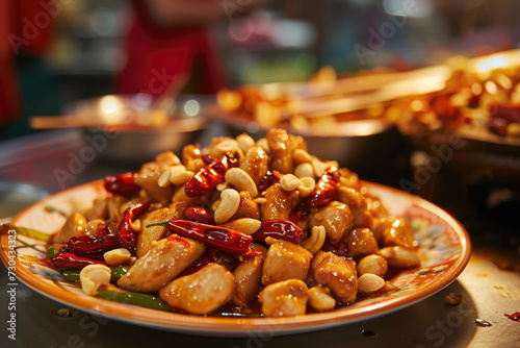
(1) What is the distance between the golden-brown chicken chunk @ <161, 264> and the stir-fried dish mound @ <235, 232>, measured point to point (millimeters)?
Solution: Roughly 40 mm.
(2) Camera-to-roasted peanut @ <227, 205> range (millimeters)?
Solution: Roughly 402 mm.
(3) What is the depth value of the golden-brown chicken chunk @ <161, 264> (millimeters)?
Solution: Roughly 382 mm.
(4) Distance, the dried red chili pepper @ <212, 235> to the roasted peanut @ <227, 205> (millimeters)?
Solution: Roughly 19 mm.
(5) How far back from the lens is the dried red chili pepper @ <212, 235> (millimeters)?
Solution: Roughly 391 mm.
(6) Note to self: check how much farther the surface at <122, 199> is from the camera than the stir-fried dish mound @ <235, 232>. I need it in millimeters.
Solution: Roughly 61 mm.
(7) The surface at <481, 284> — depth (millimeters)?
Solution: Roughly 442 mm.
(8) Straight-line distance, the surface at <122, 199> to the surface at <481, 284> (millimeters)?
Solution: Roughly 213 mm.
